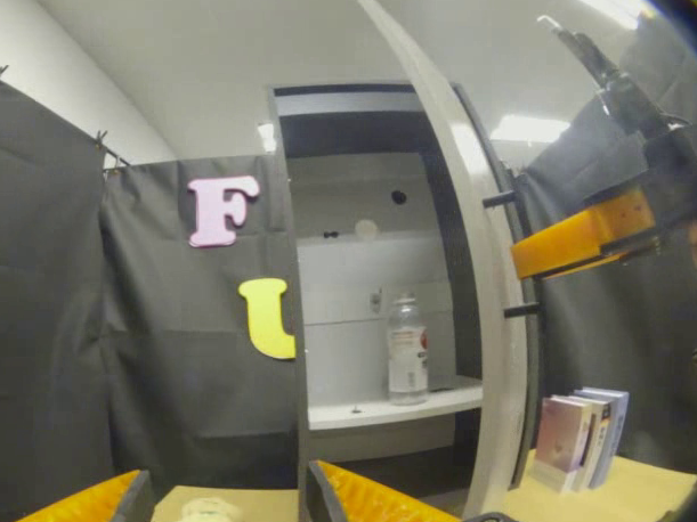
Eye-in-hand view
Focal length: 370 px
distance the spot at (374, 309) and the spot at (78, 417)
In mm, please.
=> 985
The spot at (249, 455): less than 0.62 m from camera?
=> No
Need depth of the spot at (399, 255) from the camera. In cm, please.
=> 88.6
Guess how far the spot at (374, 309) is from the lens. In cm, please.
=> 84.2
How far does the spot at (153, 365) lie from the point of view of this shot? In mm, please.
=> 1015
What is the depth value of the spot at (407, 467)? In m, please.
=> 0.686
